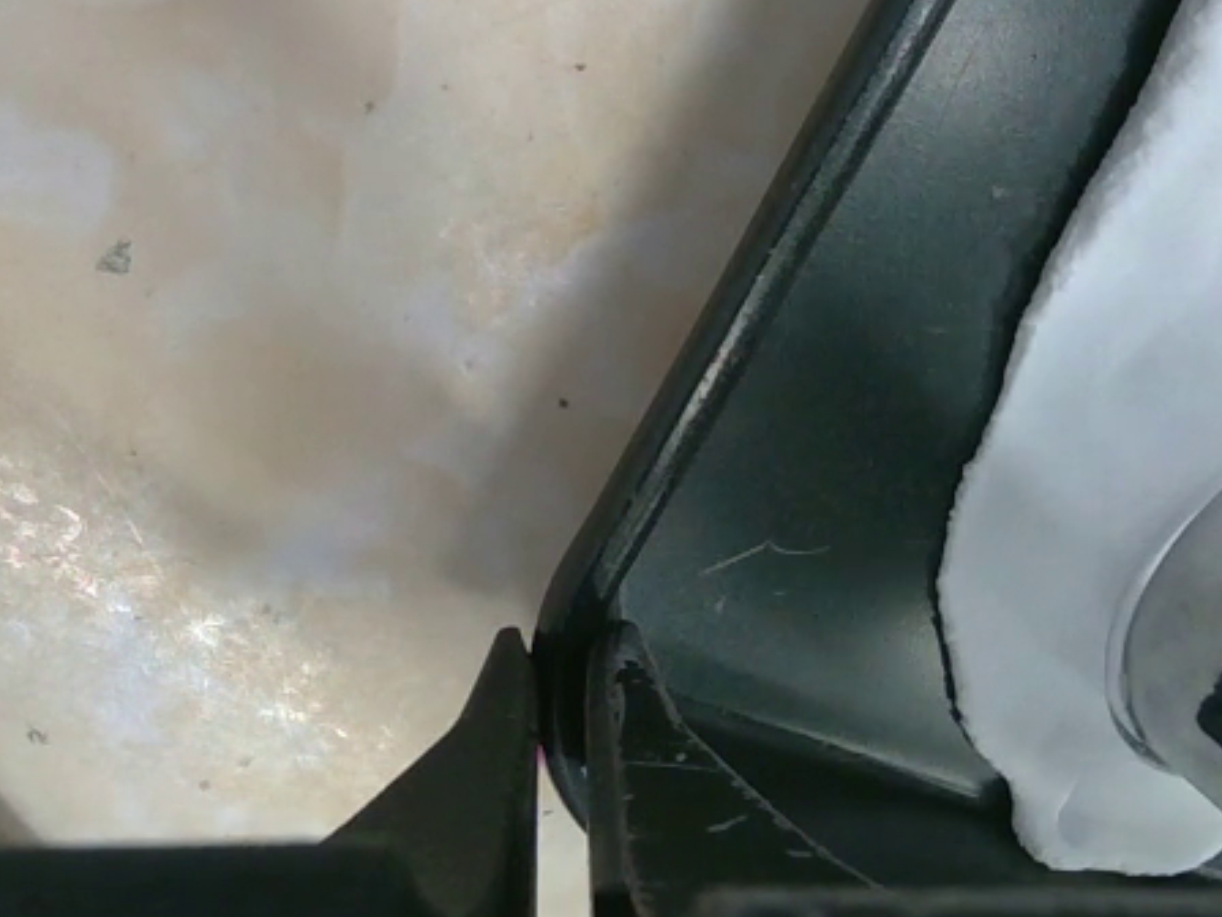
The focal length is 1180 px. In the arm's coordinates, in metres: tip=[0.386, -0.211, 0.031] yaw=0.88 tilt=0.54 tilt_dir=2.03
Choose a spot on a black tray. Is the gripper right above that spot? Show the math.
Black tray: pixel (762, 539)
Going straight down, the gripper lands at: (568, 636)
Offset right in the picture ≈ 0.031 m
Offset up in the picture ≈ 0.006 m
Picture right, in the arm's axes = (cos(yaw), sin(yaw)) = (cos(0.88), sin(0.88)) = (0.637, 0.771)
Picture up, in the arm's axes = (-sin(yaw), cos(yaw)) = (-0.771, 0.637)
Move = offset right × picture right + offset up × picture up = 0.031 × (0.637, 0.771) + 0.006 × (-0.771, 0.637) = (0.015, 0.028) m
Goal = tip + move = (0.386, -0.211) + (0.015, 0.028) = (0.401, -0.183) m
Length of the move = √(0.015² + 0.028²) = 0.032 m
Lined up (within 0.02 m)? 0.032 ≥ 0.02, so no
